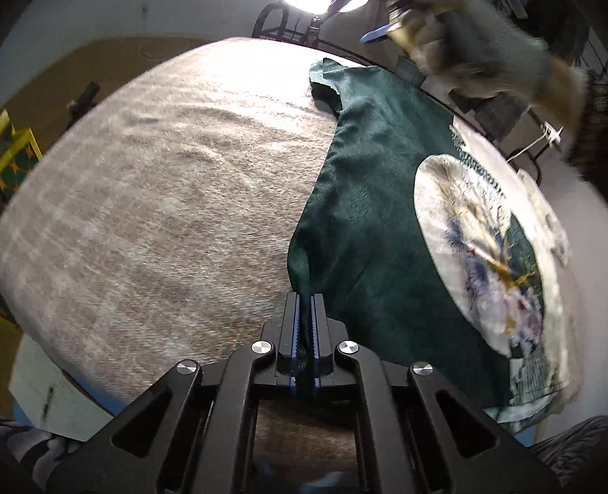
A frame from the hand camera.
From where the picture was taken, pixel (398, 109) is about 300 millimeters away.
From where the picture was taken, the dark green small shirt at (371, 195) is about 186 millimeters away.
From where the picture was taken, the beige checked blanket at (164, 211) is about 132 millimeters away.
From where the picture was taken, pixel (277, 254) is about 140 millimeters away.
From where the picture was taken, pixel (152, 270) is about 113 millimeters away.
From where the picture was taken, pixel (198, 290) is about 116 millimeters away.
